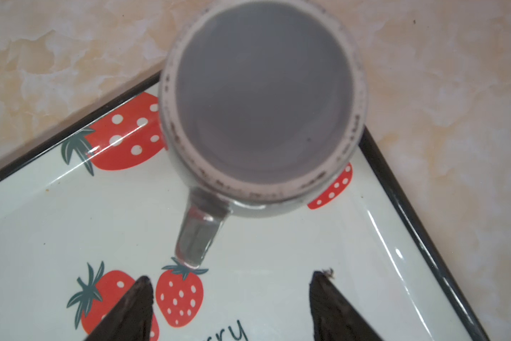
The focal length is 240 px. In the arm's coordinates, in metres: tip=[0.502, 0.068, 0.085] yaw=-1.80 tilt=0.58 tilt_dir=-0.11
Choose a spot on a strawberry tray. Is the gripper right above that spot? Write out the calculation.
Strawberry tray: pixel (44, 242)
Going straight down, the gripper lands at: (235, 241)
Error right in the image ≈ -0.132 m
Error up in the image ≈ -0.002 m
Image right, in the arm's axes = (cos(yaw), sin(yaw)) = (cos(-1.80), sin(-1.80)) = (-0.227, -0.974)
Image up, in the arm's axes = (-sin(yaw), cos(yaw)) = (0.974, -0.227)
Move = error right · image right + error up · image up = -0.132 · (-0.227, -0.974) + (-0.002) · (0.974, -0.227) = (0.028, 0.129) m
Goal = tip + move = (0.502, 0.068) + (0.028, 0.129) = (0.530, 0.197) m
Length of the move = √(0.028² + 0.129²) = 0.132 m
Lined up (within 0.02 m)? 0.132 ≥ 0.02, so no
